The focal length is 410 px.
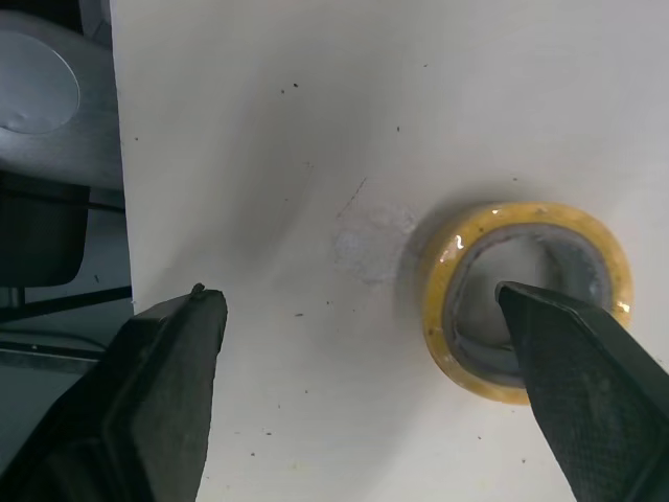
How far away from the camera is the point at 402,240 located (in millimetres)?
109

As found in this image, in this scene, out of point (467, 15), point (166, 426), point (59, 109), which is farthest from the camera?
point (59, 109)

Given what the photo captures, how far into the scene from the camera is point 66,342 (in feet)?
2.565

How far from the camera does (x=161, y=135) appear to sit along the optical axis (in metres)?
0.112

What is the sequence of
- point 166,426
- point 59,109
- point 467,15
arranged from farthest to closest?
point 59,109 > point 467,15 > point 166,426

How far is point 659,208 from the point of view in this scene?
103mm

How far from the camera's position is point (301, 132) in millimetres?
109

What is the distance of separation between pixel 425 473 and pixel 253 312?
0.068m

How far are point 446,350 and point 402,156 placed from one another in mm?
51

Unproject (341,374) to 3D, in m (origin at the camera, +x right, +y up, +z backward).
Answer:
(0.002, -0.035, -0.115)

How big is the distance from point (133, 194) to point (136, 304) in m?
0.032

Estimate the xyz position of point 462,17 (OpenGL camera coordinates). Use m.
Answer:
(0.033, 0.058, -0.102)

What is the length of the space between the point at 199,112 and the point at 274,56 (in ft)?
0.082

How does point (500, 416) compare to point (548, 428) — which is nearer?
point (548, 428)

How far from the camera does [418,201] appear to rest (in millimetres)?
108

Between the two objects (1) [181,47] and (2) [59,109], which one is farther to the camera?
(2) [59,109]

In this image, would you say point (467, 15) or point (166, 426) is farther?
point (467, 15)

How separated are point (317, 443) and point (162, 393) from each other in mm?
69

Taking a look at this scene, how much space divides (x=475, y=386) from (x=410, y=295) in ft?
0.091

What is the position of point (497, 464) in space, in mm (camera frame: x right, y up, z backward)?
(46, -61, -114)

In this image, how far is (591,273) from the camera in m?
0.099

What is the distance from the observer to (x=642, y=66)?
102 millimetres

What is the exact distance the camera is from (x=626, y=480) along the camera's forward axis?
61 mm
